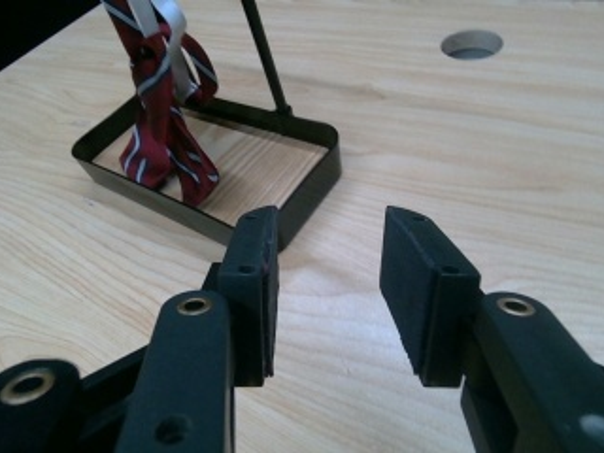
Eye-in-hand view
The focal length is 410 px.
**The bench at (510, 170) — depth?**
255 mm

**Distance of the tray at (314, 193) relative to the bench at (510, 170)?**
122 mm

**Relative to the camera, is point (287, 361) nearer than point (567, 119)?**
yep

